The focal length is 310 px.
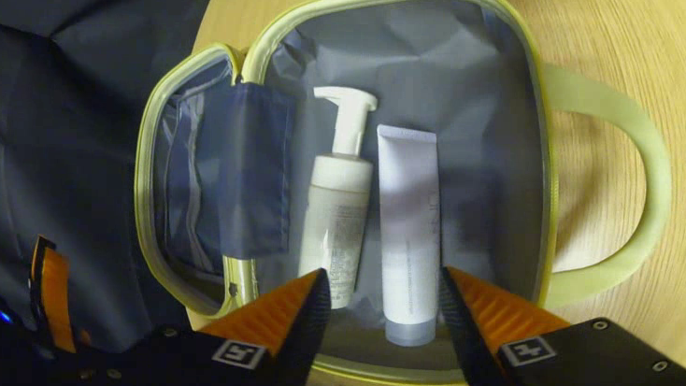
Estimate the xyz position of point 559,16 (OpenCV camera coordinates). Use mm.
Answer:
(167, -148, 146)

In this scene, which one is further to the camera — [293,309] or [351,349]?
[351,349]

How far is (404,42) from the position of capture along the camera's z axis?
19.7 cm

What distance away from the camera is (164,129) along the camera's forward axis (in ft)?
1.115

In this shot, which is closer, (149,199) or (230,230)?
(230,230)

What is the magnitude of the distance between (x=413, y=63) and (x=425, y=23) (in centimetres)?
4.2

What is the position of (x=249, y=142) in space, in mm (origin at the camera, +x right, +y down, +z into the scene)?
(-75, -43, 225)

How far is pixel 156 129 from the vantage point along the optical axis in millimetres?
333

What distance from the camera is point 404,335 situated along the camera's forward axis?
0.619 feet

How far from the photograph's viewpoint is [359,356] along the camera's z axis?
19.9 centimetres

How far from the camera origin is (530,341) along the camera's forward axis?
2.65 inches

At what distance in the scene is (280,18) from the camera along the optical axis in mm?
198

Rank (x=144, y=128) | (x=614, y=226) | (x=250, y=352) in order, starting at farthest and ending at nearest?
(x=144, y=128), (x=614, y=226), (x=250, y=352)

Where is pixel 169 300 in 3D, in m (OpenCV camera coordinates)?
(-0.480, 0.357, 0.679)

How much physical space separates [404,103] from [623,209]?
191mm

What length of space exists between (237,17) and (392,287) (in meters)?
0.423

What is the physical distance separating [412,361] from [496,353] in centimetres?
14.0

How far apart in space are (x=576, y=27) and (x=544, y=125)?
0.136 metres

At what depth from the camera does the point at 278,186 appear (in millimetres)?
247

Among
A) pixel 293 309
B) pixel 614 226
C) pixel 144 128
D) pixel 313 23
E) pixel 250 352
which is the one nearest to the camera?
pixel 250 352

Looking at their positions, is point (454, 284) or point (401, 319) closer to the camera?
point (454, 284)

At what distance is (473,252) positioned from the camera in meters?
0.191

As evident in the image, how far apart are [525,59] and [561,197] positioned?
0.356 ft
